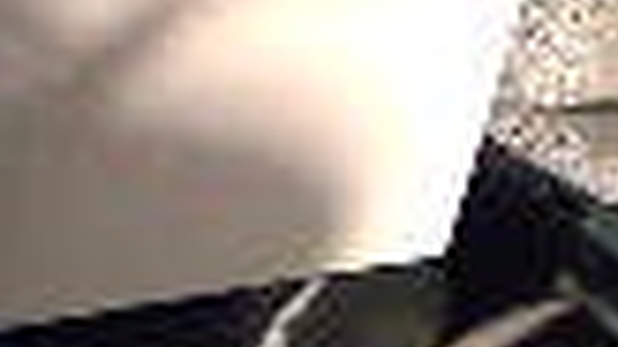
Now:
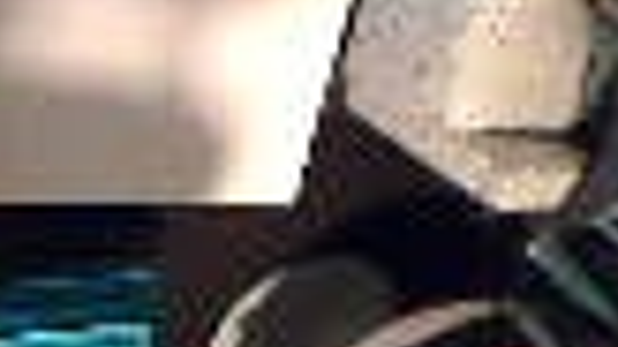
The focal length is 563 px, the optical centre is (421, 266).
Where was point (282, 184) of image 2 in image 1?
[430, 228]
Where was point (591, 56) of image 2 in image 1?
out of view
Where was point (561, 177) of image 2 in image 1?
out of view
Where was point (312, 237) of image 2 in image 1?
hidden
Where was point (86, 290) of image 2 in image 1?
out of view
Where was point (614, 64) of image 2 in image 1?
out of view
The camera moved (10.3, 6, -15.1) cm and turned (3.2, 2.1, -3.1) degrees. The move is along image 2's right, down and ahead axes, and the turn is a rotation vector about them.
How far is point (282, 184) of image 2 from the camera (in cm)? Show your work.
Same point in image 1: (430, 228)
Lens distortion: small
With the camera's turn undone = (430, 228) rotated by (-3.2, -2.1, 3.1) degrees = (411, 259)
Shift in x = 411 - 282 = 129 px
Pixels from centre = 411 - 421 = -10 px
Depth = (focal length * move right - pixels from centre * move ahead) / shift = (563 * 10.3 - (-10) * (-15.1)) / 129 = (5798.9 - 151) / 129 = 5647.9 / 129 = 43.8 cm
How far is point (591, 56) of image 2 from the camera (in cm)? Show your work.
Same point in image 1: out of view, so can't triangulate
Estimated depth: about 106.7 cm
